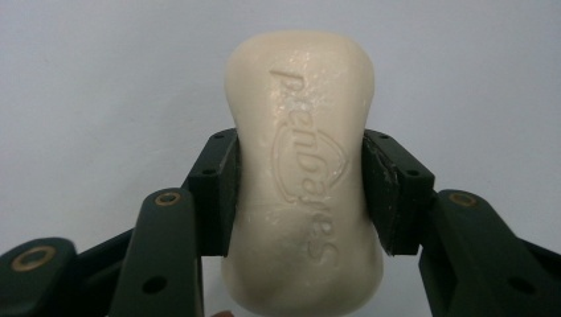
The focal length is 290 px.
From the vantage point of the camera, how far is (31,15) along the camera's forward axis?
15.2 cm

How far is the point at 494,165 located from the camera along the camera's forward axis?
148 mm

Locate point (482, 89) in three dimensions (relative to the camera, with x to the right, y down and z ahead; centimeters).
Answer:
(11.0, -3.8, 15.5)

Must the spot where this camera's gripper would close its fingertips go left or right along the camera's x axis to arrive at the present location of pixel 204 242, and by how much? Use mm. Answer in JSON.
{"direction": "left", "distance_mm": 25}

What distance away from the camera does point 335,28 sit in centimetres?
15.7

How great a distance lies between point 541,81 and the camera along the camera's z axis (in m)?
0.157

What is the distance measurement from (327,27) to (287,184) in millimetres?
115

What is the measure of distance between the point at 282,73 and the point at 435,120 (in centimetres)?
10.8

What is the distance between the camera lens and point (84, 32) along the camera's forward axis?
0.497ft

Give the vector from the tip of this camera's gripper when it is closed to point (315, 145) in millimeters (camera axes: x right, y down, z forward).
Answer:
(5, 1, -29)

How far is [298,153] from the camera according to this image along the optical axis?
0.257 feet

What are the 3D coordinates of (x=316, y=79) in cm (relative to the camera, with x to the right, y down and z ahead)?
(1.0, -2.2, 7.9)

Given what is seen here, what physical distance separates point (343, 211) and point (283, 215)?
1.7 cm

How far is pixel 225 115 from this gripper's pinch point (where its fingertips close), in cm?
5.4

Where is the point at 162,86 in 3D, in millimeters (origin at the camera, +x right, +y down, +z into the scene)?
(-61, -37, 148)

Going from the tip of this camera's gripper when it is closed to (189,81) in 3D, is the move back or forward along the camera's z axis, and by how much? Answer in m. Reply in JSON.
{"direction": "forward", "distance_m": 0.042}

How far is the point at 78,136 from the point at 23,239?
2.10 inches

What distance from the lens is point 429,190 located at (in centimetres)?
7.3

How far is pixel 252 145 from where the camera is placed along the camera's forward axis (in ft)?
0.267

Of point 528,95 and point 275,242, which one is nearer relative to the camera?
point 275,242

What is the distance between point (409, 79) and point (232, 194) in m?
0.121

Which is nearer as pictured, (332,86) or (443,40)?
(332,86)

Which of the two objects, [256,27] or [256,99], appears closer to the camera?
[256,99]

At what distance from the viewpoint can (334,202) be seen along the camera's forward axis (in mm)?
79

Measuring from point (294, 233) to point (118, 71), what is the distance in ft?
0.430
